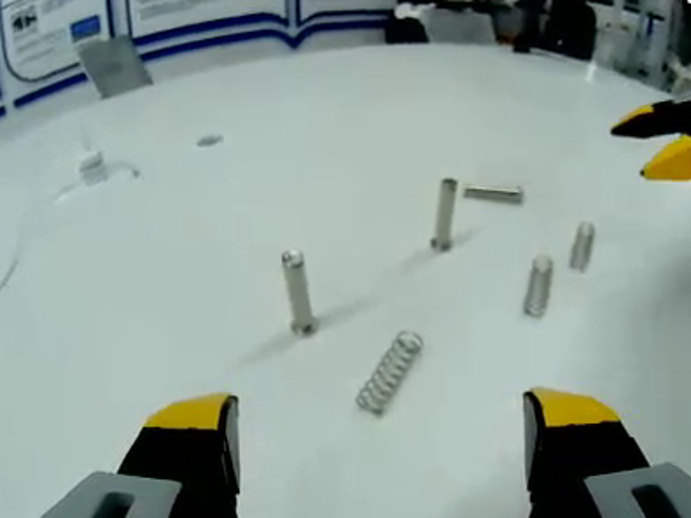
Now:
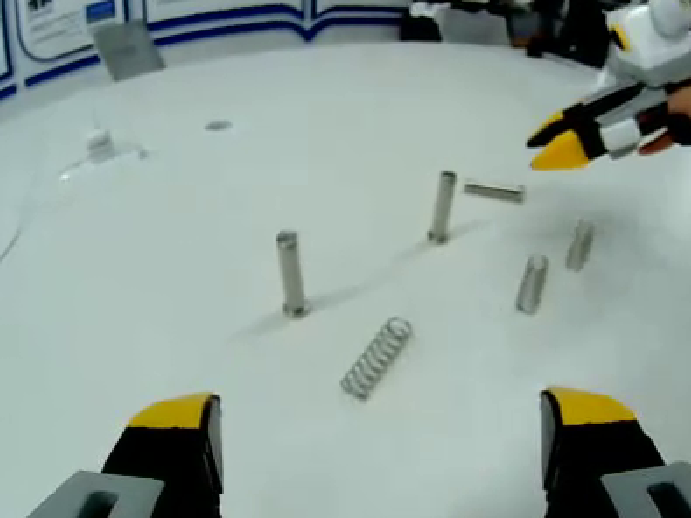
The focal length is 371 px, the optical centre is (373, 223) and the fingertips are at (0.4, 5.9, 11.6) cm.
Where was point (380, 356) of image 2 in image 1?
[393, 370]
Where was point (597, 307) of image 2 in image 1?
[603, 307]
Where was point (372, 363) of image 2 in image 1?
[386, 378]
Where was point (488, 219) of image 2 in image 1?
[490, 223]
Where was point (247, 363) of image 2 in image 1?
[259, 382]
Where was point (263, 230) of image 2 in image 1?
[263, 247]
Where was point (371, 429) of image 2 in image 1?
[386, 443]
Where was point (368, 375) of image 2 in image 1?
[382, 390]
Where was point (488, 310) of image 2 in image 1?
[496, 316]
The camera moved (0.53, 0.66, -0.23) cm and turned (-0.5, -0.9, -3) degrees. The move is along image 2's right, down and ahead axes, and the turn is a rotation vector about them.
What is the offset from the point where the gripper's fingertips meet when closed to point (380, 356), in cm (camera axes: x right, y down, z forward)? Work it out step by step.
In image 1: (393, 370)
Lens distortion: too large to triangulate
Depth ~ 19.4 cm
Right of the camera ~ 0.4 cm
Down from the camera ~ 7.3 cm
Offset = (right, down, depth) - fingertips = (0.4, 7.3, 19.4) - (0.4, 5.9, 11.6) = (0.0, 1.4, 7.8) cm
Between the fingers? no
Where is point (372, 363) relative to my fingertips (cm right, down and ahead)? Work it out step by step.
In image 1: (386, 378)
Lens distortion: too large to triangulate
Depth ~ 19.0 cm
Right of the camera ~ -0.1 cm
Down from the camera ~ 7.5 cm
Offset = (right, down, depth) - fingertips = (-0.1, 7.5, 19.0) - (0.4, 5.9, 11.6) = (-0.5, 1.6, 7.4) cm
Between the fingers? no
